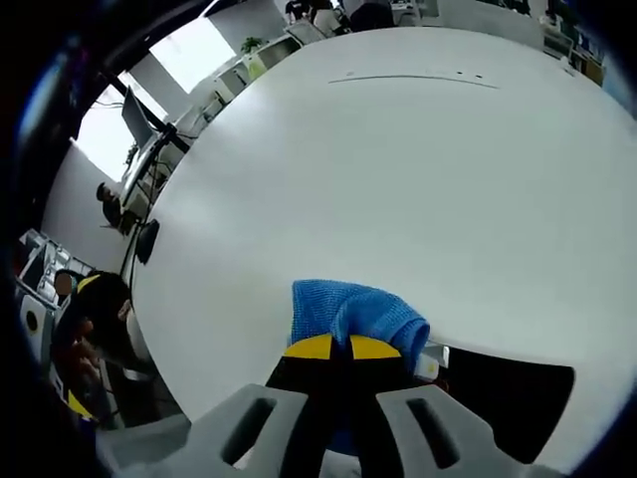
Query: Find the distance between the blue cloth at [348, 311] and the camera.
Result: around 113 mm
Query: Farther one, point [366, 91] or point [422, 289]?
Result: point [366, 91]
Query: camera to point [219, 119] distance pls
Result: around 540 mm
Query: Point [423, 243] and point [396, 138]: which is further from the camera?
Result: point [396, 138]
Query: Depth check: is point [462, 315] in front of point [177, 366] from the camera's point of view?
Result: yes
